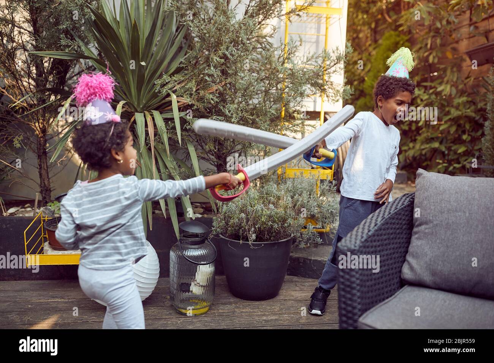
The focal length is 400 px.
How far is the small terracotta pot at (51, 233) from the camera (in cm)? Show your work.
Edges: (51, 218), (56, 250)
Physical size ≈ 21.4 cm
Size in the image = √((56 - 51)² + (250 - 218)²) = 32 px
Depth = focal length × physical size / size in the image = 400 × 21.4 / 32 = 267.5 cm
